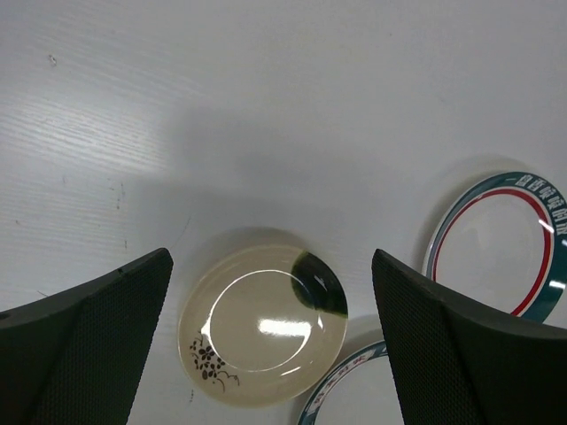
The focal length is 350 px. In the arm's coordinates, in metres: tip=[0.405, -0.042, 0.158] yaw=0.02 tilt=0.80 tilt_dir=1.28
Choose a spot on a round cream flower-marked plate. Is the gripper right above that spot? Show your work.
Round cream flower-marked plate: at (262, 322)
Going straight down, the gripper lands at: (223, 213)
Offset right in the image: about 0.032 m
Offset up in the image: about -0.098 m
Image right, in the arm's axes = (cos(yaw), sin(yaw)) = (cos(0.02), sin(0.02)) = (1.000, 0.020)
Image up, in the arm's axes = (-sin(yaw), cos(yaw)) = (-0.020, 1.000)
Move = offset right * image right + offset up * image up = 0.032 * (1.000, 0.020) + (-0.098) * (-0.020, 1.000) = (0.034, -0.097) m
New position = tip + move = (0.405, -0.042) + (0.034, -0.097) = (0.439, -0.139) m
Length of the move = sqrt(0.034^2 + (-0.097)^2) = 0.103 m
Lined up (within 0.02 m)? 0.103 >= 0.02, so no
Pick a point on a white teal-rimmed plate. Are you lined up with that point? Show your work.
White teal-rimmed plate: at (357, 393)
Going straight down, the gripper lands at: (223, 213)
Offset right in the image: about 0.131 m
Offset up in the image: about -0.189 m
Image right, in the arm's axes = (cos(yaw), sin(yaw)) = (cos(0.02), sin(0.02)) = (1.000, 0.020)
Image up, in the arm's axes = (-sin(yaw), cos(yaw)) = (-0.020, 1.000)
Move = offset right * image right + offset up * image up = 0.131 * (1.000, 0.020) + (-0.189) * (-0.020, 1.000) = (0.135, -0.186) m
New position = tip + move = (0.405, -0.042) + (0.135, -0.186) = (0.540, -0.228) m
Length of the move = sqrt(0.135^2 + (-0.186)^2) = 0.230 m
Lined up (within 0.02 m)? 0.230 >= 0.02, so no
